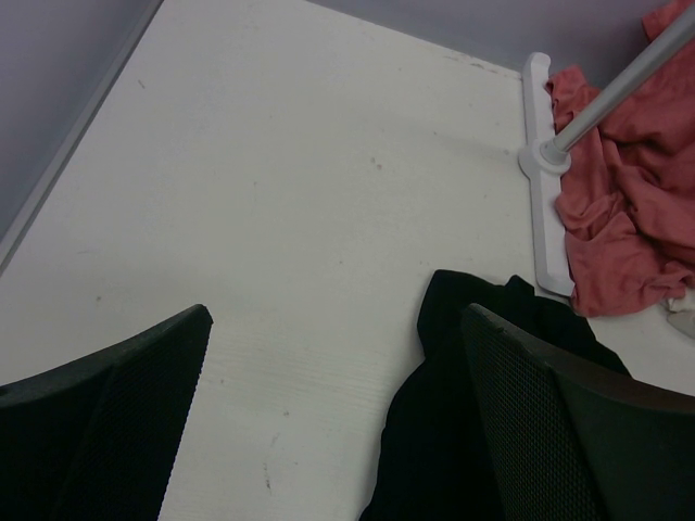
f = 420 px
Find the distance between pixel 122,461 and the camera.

About 95 mm.

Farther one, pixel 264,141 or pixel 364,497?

Pixel 264,141.

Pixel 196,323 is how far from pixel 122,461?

About 47 mm.

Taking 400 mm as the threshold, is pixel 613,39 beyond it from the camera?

Yep.

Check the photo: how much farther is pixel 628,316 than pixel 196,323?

About 353 mm.

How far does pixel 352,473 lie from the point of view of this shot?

About 356 mm.

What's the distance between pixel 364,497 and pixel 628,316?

About 364 mm.

